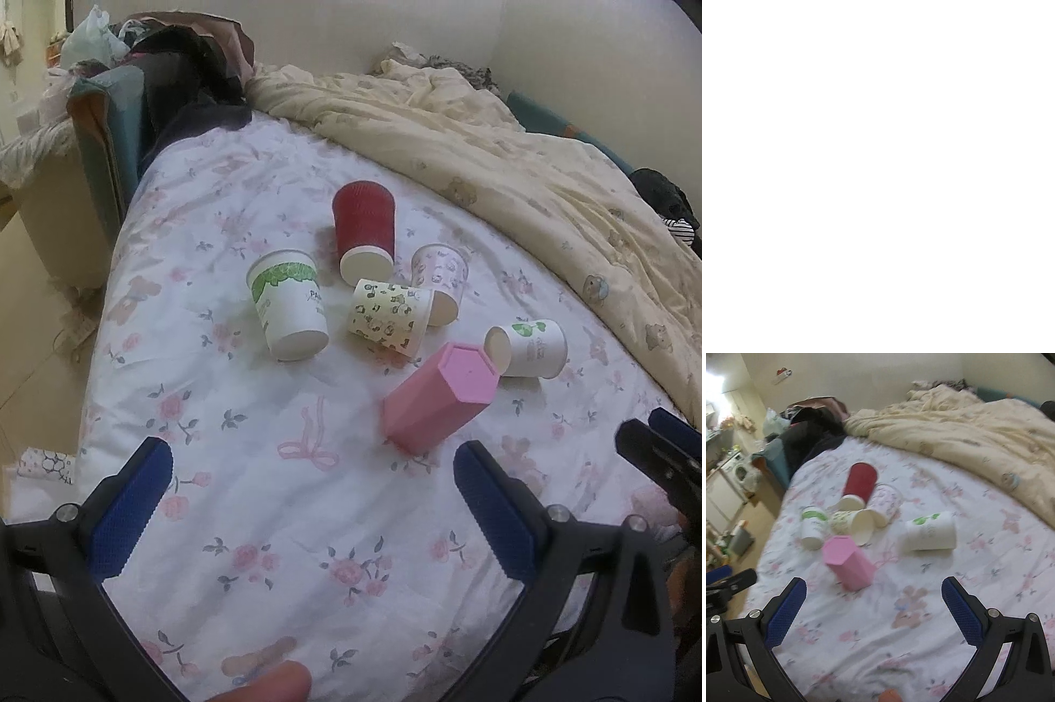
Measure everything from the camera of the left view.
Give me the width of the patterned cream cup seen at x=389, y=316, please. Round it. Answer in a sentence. From the image, the width of the patterned cream cup seen at x=389, y=316 is estimated at 0.07 m.
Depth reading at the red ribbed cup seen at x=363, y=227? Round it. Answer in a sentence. Looking through the camera, the red ribbed cup seen at x=363, y=227 is about 0.36 m away.
